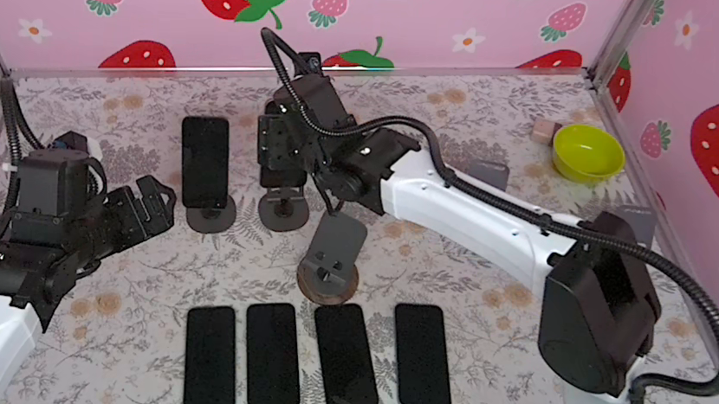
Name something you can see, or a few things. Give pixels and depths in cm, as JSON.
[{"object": "small pink white block", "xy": [542, 129], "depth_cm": 112.2}, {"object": "black phone", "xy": [206, 141], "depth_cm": 95.5}]
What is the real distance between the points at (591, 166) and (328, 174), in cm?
63.1
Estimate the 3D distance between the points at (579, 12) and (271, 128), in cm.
72.5
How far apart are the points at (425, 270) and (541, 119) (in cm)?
39.2
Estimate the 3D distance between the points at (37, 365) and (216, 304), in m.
0.26
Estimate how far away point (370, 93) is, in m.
1.21
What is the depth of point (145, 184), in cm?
71.4
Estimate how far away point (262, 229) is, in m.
1.01
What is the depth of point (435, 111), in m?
1.18
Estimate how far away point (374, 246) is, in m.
0.99
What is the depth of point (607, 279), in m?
0.55
